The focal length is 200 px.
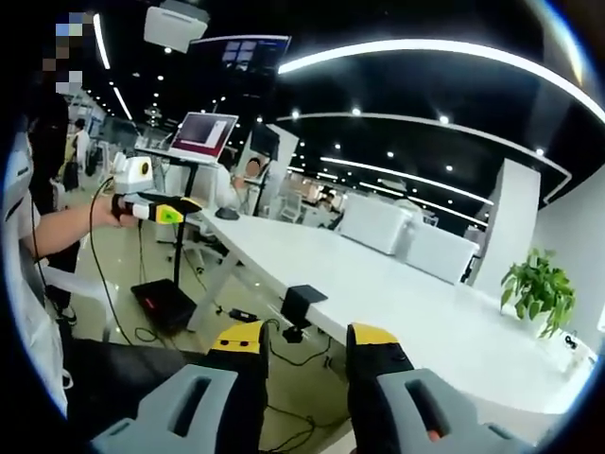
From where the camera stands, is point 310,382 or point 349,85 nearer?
point 310,382

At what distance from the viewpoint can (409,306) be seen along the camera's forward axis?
39.2cm

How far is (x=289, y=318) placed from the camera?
309 millimetres

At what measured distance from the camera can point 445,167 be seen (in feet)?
12.20

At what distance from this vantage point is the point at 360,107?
316.9 cm

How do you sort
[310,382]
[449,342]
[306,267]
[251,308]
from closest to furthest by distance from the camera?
[449,342], [306,267], [310,382], [251,308]

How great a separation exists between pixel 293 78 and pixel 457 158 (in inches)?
141.50

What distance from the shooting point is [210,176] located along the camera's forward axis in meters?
1.48

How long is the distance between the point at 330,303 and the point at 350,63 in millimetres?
3174

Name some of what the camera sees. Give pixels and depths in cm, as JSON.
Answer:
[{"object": "white desk", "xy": [398, 293], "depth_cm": 46.9}, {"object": "black clamp", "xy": [301, 305], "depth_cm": 29.6}]

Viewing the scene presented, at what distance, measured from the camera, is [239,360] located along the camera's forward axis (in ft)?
0.22

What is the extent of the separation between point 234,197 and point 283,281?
187.4cm

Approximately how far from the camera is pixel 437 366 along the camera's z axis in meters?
0.18

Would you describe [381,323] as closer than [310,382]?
Yes

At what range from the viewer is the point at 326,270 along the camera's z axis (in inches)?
19.02

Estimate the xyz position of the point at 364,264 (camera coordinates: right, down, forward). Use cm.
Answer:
(18.8, 13.1, 69.1)

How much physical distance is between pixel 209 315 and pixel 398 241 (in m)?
1.28

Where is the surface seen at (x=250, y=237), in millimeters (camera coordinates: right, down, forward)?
(-170, 28, 540)
